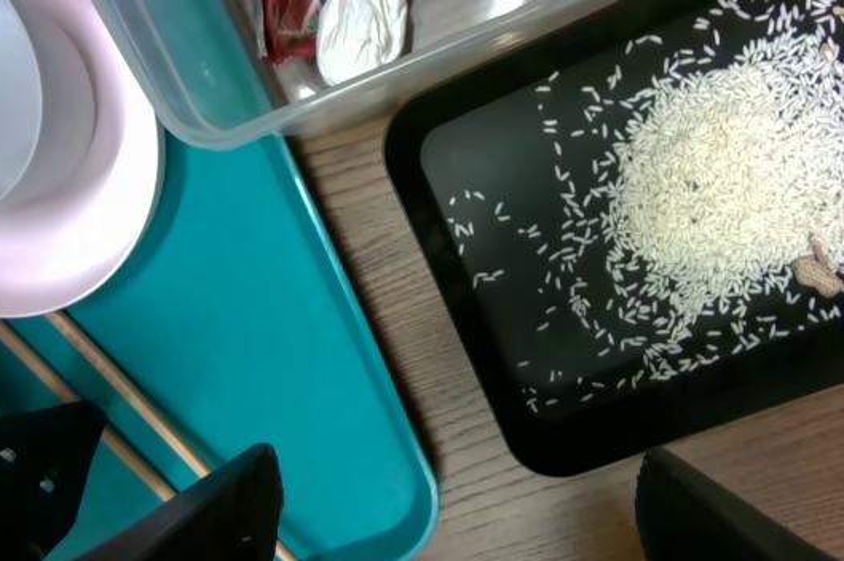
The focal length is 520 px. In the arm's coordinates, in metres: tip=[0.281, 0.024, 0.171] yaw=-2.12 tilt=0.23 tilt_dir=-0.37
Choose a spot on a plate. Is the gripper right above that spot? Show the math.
Plate: pixel (37, 254)
Spot straight below the gripper: (472, 282)
Error right in the image ≈ -0.233 m
Error up in the image ≈ 0.012 m
Image right, in the arm's axes = (cos(yaw), sin(yaw)) = (cos(-2.12), sin(-2.12)) = (-0.522, -0.853)
Image up, in the arm's axes = (-sin(yaw), cos(yaw)) = (0.853, -0.522)
Move = error right * image right + error up * image up = -0.233 * (-0.522, -0.853) + 0.012 * (0.853, -0.522) = (0.132, 0.192) m
New position = tip + move = (0.281, 0.024) + (0.132, 0.192) = (0.413, 0.216) m
Distance to move = sqrt(0.132^2 + 0.192^2) = 0.233 m
Lined up (within 0.02 m)? 0.233 >= 0.02, so no
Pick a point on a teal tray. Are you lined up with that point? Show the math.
Teal tray: pixel (225, 317)
Spot straight below the gripper: (472, 282)
Error right in the image ≈ -0.133 m
Error up in the image ≈ -0.022 m
Image right, in the arm's axes = (cos(yaw), sin(yaw)) = (cos(-2.12), sin(-2.12)) = (-0.522, -0.853)
Image up, in the arm's axes = (-sin(yaw), cos(yaw)) = (0.853, -0.522)
Move = error right * image right + error up * image up = -0.133 * (-0.522, -0.853) + (-0.022) * (0.853, -0.522) = (0.051, 0.125) m
New position = tip + move = (0.281, 0.024) + (0.051, 0.125) = (0.332, 0.149) m
Distance to move = sqrt(0.051^2 + 0.125^2) = 0.135 m
Lined up (within 0.02 m)? 0.135 >= 0.02, so no
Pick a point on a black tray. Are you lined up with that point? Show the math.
Black tray: pixel (466, 142)
Spot straight below the gripper: (472, 282)
Error right in the image ≈ -0.004 m
Error up in the image ≈ 0.069 m
Image right, in the arm's axes = (cos(yaw), sin(yaw)) = (cos(-2.12), sin(-2.12)) = (-0.522, -0.853)
Image up, in the arm's axes = (-sin(yaw), cos(yaw)) = (0.853, -0.522)
Move = error right * image right + error up * image up = -0.004 * (-0.522, -0.853) + 0.069 * (0.853, -0.522) = (0.061, -0.033) m
New position = tip + move = (0.281, 0.024) + (0.061, -0.033) = (0.342, -0.009) m
Distance to move = sqrt(0.061^2 + (-0.033)^2) = 0.069 m
Lined up (within 0.02 m)? 0.069 >= 0.02, so no
